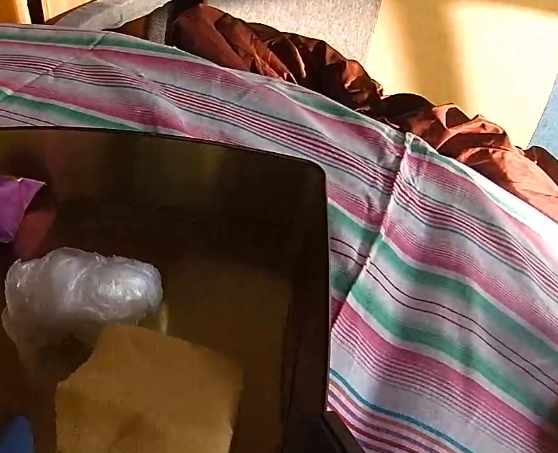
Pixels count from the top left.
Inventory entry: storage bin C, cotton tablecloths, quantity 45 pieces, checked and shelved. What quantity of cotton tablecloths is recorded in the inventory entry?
45 pieces
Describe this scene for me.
A large dark, glossy object sits on a striped cloth, with a crumpled whitish bundle, a tan piece and a bit of something purple within its outline. Shiny reddish-brown fabric is bunched up behind the cloth, and sunlight falls across the scene.
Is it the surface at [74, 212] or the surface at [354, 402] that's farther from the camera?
the surface at [74, 212]
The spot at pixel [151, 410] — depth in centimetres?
12.9 cm
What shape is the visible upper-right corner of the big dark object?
The corner is rounded.
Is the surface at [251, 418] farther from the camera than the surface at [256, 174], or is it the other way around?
the surface at [256, 174]
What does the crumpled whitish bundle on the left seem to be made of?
It seems to be made of thin, see-through plastic.
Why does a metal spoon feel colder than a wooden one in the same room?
Metal conducts heat away from your hand faster than wood does.
